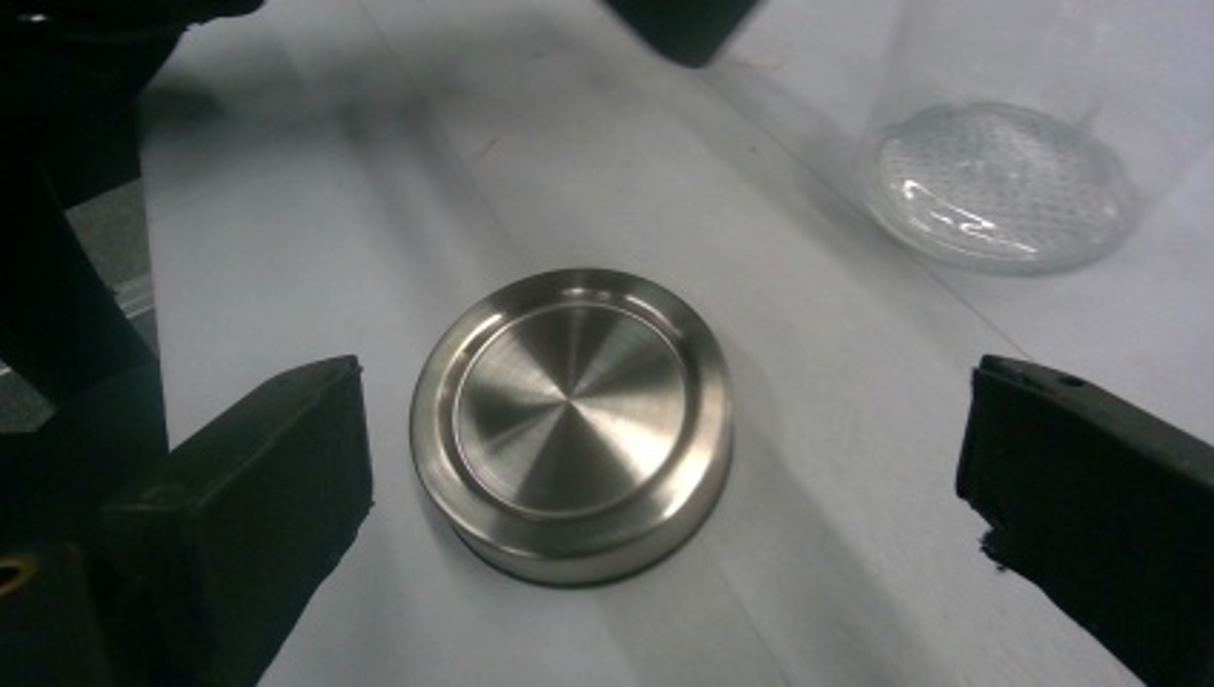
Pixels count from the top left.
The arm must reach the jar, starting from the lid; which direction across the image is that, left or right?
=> right
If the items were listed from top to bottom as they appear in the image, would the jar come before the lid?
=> yes
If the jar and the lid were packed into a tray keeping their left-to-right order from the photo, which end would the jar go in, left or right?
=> right
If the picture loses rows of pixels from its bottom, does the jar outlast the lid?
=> yes
